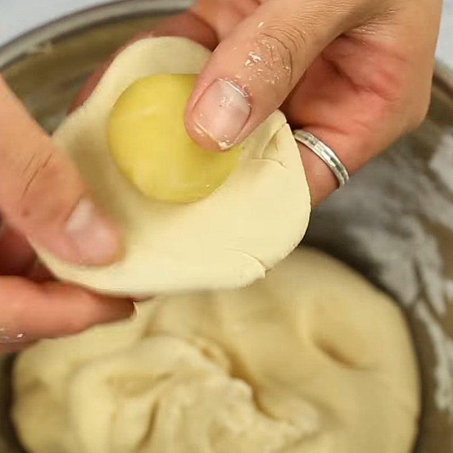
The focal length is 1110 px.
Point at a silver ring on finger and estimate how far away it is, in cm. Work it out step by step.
Pixel: (323, 154)
Edges: (296, 129), (349, 179)
Apparent span = sqrt((349 - 296)^2 + (179 - 129)^2) = 73 px
True span: about 2.2 cm
Depth = focal length * true span / apparent span = 1110 * 2.2 / 73 = 33.5 cm
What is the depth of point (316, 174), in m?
0.335
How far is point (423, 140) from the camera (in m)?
0.368
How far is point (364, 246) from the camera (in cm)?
41.5
